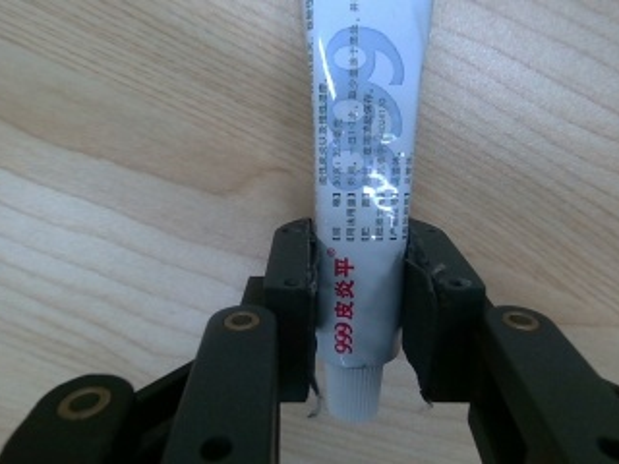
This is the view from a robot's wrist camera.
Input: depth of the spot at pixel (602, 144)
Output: 9.9cm.
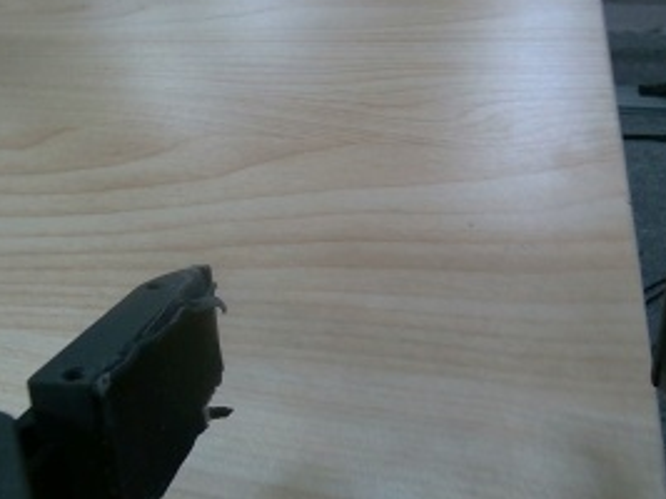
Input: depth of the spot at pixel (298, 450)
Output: 11.9cm.
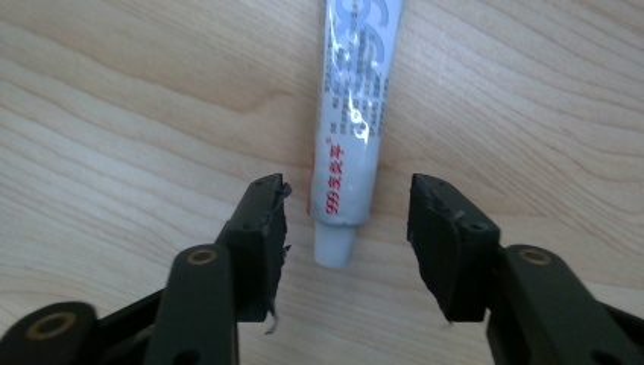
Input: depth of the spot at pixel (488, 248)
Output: 6.9cm.
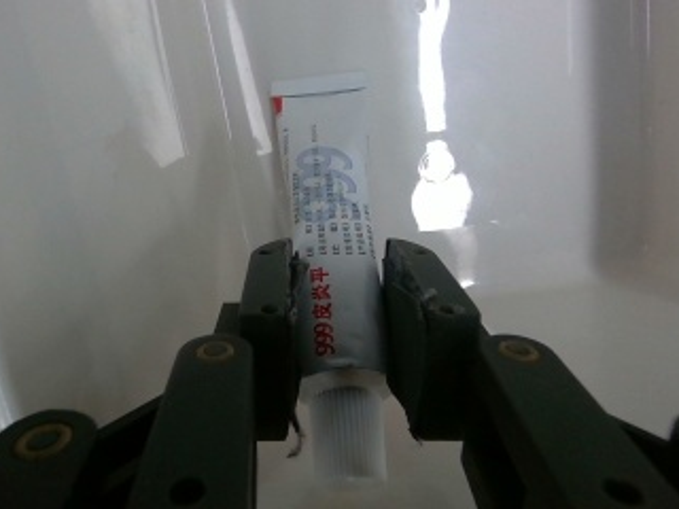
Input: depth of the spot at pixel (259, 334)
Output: 7.4cm.
